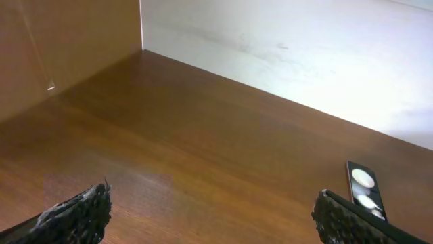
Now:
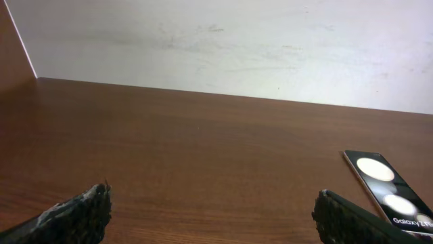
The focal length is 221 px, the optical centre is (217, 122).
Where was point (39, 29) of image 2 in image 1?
[155, 17]
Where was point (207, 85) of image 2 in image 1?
[263, 84]
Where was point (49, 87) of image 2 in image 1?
[153, 59]
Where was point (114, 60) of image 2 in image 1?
[200, 50]
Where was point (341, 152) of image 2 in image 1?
[345, 161]
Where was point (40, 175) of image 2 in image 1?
[161, 125]
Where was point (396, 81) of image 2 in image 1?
[417, 120]
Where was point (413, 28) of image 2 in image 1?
out of view
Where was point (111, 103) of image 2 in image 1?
[194, 83]
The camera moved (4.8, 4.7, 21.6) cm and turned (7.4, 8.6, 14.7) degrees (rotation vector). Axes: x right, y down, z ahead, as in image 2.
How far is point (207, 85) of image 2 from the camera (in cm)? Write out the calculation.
In image 1: (263, 84)
Lens distortion: small
With the camera's turn undone = (263, 84) rotated by (-7.4, -8.6, -14.7) degrees = (222, 107)
Shift in y = 107 − 85 = 22 px
Pixels from centre = 107 − 122 = -15 px
Depth = (focal length × move down − pixels from centre × move ahead) ÷ shift = (221 × 4.7 − (-15) × 21.6) ÷ 22 = (1038.7 − (-324)) ÷ 22 = 1362.7 ÷ 22 = 61.9 cm
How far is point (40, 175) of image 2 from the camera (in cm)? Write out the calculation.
In image 1: (161, 125)
Lens distortion: small
With the camera's turn undone = (161, 125) rotated by (-7.4, -8.6, -14.7) degrees = (130, 174)
Shift in x = 130 − 40 = 90 px
Pixels from centre = 130 − 217 = -87 px
Depth = (focal length × move right − pixels from centre × move ahead) ÷ shift = (221 × 4.8 − (-87) × 21.6) ÷ 90 = (1060.8 − (-1879.2)) ÷ 90 = 2940 ÷ 90 = 32.7 cm
